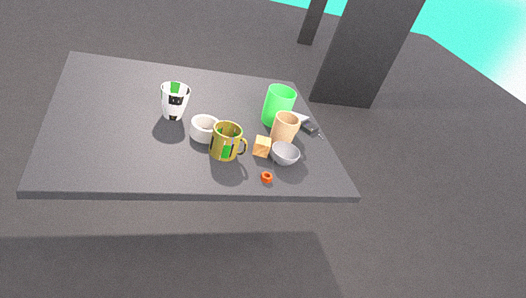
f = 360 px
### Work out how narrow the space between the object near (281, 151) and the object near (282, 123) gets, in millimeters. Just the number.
9

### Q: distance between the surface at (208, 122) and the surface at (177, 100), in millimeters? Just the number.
127

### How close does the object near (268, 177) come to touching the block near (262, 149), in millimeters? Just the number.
86

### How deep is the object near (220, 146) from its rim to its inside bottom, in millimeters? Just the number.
88

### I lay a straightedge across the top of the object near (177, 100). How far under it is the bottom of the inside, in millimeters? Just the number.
103

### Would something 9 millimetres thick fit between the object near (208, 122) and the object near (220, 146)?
No.

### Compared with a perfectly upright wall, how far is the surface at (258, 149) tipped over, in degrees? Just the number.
0

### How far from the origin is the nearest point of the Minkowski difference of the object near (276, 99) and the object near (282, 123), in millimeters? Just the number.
44

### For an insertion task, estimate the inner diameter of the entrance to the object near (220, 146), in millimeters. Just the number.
81

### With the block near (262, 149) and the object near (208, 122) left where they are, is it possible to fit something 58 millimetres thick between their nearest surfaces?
Yes.

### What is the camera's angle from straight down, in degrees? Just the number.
55

